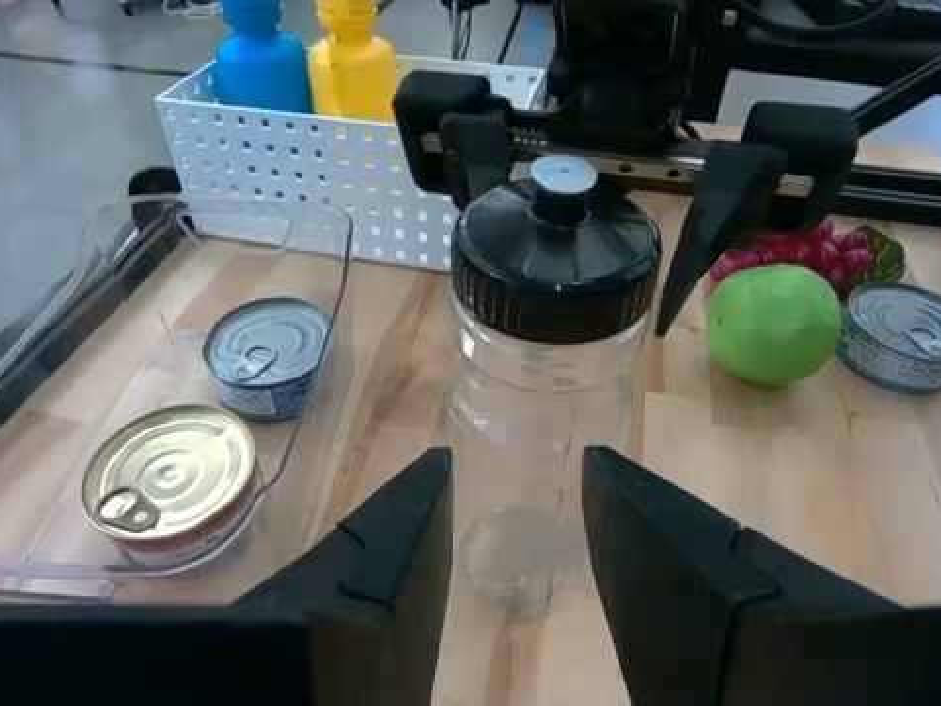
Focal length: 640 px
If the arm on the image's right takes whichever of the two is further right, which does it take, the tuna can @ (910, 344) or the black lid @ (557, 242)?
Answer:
the tuna can
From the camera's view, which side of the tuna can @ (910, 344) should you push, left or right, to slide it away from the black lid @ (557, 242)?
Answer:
left
